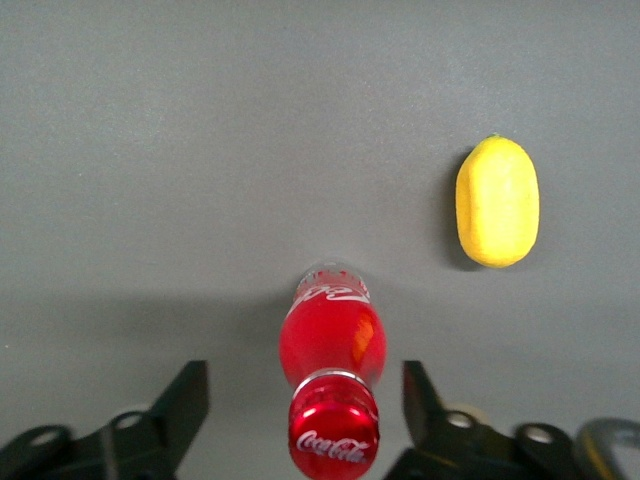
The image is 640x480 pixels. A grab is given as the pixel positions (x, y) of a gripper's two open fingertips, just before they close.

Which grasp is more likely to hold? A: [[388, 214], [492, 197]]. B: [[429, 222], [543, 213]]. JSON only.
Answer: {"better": "B", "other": "finger_hits_object"}

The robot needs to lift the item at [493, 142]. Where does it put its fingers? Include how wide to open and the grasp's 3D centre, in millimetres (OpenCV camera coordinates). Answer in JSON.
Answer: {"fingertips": [[428, 222], [544, 202]], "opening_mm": 86, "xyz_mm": [117, -20, 279]}

